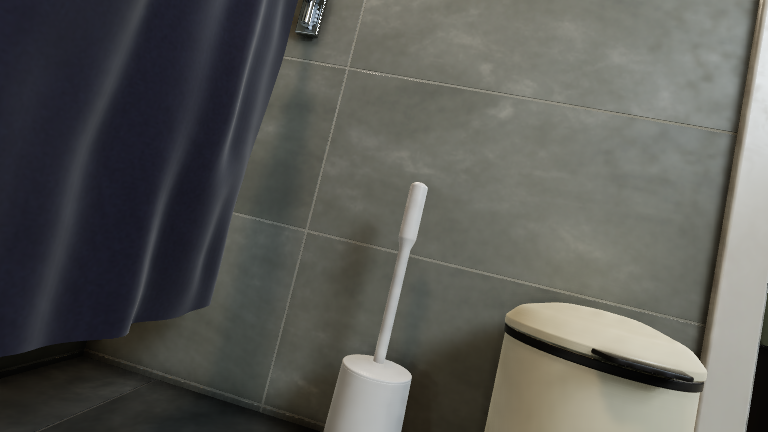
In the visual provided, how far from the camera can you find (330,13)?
2.167 feet

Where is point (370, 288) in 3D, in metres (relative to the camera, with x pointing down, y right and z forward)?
(0.112, -0.021, 0.599)

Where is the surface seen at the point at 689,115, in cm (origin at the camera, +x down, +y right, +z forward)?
(-14.8, 45.0, 56.9)

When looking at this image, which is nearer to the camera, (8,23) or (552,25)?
(8,23)

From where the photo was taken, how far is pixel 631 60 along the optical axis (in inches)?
23.18

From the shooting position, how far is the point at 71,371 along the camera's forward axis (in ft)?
1.93

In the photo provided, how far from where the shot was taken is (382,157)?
0.62m

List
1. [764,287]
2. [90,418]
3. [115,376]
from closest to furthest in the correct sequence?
[90,418], [764,287], [115,376]

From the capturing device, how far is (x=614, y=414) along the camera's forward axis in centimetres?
34.9

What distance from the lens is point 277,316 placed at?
0.61m

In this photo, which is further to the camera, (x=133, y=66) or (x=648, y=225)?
(x=648, y=225)

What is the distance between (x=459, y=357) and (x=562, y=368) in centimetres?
21.6

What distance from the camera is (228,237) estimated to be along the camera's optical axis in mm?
638

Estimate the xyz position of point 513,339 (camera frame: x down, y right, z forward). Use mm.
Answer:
(138, 145, 434)

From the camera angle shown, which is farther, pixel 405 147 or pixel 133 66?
pixel 405 147

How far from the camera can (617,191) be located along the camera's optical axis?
0.57 m

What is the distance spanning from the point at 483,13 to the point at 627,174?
0.34m

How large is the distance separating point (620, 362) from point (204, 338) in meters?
0.58

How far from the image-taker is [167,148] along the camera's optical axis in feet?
1.20

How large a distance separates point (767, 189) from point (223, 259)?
31.67 inches

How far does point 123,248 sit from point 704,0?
834mm

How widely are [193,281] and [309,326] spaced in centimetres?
21.5

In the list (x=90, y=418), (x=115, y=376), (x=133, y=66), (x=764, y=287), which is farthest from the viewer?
(x=115, y=376)
